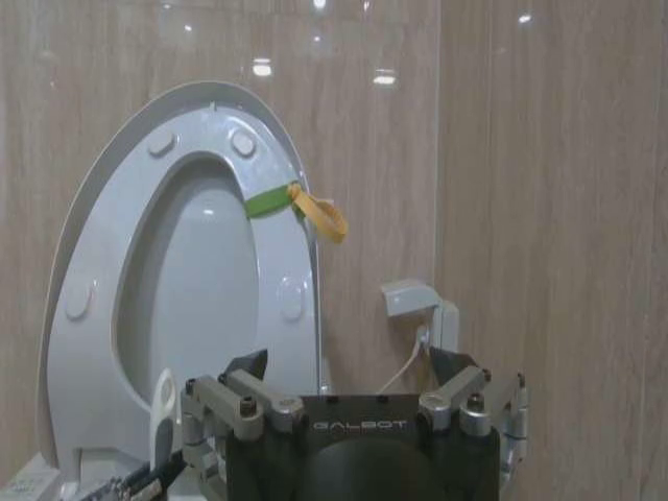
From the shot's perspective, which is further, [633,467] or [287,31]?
[287,31]

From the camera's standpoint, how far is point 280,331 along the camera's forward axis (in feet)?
1.53

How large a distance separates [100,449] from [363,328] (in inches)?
21.94

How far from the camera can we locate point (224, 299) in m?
0.55

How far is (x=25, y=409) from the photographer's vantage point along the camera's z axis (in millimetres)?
784

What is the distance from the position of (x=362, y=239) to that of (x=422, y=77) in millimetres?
356

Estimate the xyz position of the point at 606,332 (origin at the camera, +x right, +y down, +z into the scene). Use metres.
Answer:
(0.329, 0.070, 0.408)

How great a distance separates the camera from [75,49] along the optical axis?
2.669 ft

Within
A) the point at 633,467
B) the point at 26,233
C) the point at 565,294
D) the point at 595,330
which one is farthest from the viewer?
the point at 26,233

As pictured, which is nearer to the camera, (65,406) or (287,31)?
(65,406)

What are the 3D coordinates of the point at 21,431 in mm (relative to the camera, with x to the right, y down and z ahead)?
(-733, 307, 781)

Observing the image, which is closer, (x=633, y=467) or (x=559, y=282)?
(x=633, y=467)

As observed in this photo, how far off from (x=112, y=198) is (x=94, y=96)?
17.62 inches

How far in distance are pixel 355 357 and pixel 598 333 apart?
526mm

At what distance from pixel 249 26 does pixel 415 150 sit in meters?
0.48

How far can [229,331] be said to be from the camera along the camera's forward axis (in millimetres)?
548

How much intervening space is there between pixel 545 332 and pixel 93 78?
104.5 cm

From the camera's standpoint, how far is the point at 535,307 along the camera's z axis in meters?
0.54

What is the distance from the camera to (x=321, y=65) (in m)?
0.86

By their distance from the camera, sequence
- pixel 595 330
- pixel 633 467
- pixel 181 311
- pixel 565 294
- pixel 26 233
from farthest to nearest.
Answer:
pixel 26 233
pixel 181 311
pixel 565 294
pixel 595 330
pixel 633 467

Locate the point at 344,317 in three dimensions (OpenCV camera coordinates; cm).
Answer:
(2.0, 11.6, 84.9)

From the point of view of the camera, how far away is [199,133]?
555mm

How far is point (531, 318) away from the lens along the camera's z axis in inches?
21.85
